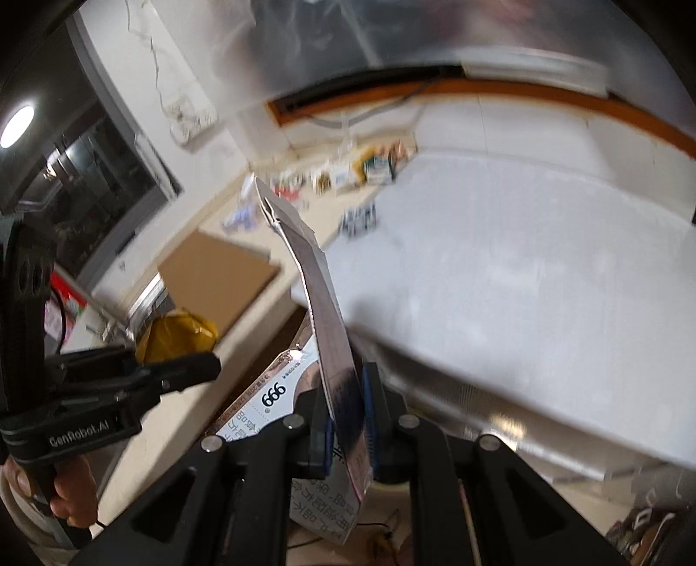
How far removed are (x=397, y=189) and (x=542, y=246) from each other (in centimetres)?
24.1

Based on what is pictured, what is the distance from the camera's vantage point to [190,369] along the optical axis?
0.129m

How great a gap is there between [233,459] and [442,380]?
19.6cm

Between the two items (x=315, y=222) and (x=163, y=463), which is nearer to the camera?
(x=163, y=463)

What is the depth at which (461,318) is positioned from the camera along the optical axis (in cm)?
22.9

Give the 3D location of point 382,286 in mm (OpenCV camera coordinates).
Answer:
(36, -14, 288)

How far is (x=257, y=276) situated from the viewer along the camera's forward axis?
1.199ft

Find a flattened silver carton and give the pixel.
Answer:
[322, 331]

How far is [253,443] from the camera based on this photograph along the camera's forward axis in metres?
0.068

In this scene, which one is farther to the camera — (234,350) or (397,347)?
(234,350)

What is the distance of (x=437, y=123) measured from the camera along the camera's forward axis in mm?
391

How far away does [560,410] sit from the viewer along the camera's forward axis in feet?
0.473

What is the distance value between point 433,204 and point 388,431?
0.333 metres

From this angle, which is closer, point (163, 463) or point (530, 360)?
point (530, 360)

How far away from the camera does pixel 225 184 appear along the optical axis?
28.25 inches

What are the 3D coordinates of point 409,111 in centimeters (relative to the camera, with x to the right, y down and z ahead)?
(11.4, -35.1, 39.9)

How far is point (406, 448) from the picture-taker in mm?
70

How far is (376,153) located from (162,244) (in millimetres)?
634
